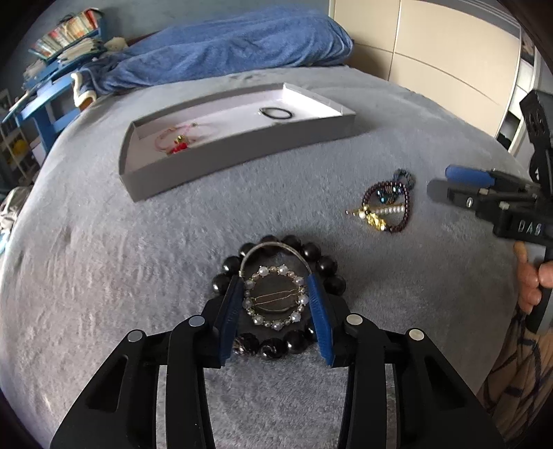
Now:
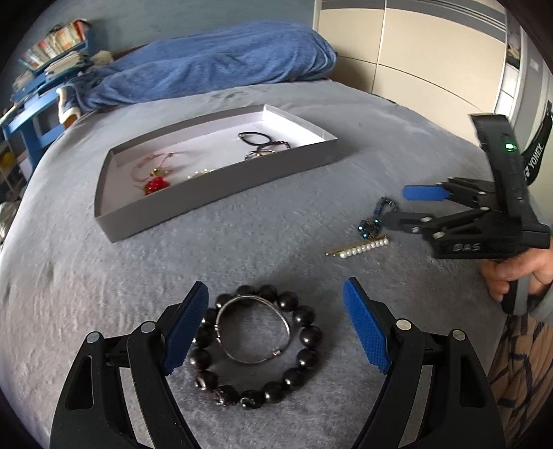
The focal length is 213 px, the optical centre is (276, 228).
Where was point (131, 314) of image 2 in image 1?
[151, 266]
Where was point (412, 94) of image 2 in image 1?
[428, 83]
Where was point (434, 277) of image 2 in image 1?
[449, 244]
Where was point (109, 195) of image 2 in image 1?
[132, 161]
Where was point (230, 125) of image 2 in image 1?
[250, 101]
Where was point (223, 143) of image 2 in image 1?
[245, 116]
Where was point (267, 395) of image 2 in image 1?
[289, 345]
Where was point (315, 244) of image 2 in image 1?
[336, 203]
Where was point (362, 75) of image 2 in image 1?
[379, 63]
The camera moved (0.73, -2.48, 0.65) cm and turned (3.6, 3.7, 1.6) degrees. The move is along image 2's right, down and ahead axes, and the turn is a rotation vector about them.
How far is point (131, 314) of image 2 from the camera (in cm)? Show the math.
Match in image 1: (151, 266)
Lens distortion: too large to triangulate
Depth ≈ 12.3 cm
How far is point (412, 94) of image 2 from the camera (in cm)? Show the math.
Match in image 1: (428, 83)
Lens distortion: too large to triangulate
Depth ≈ 95.8 cm
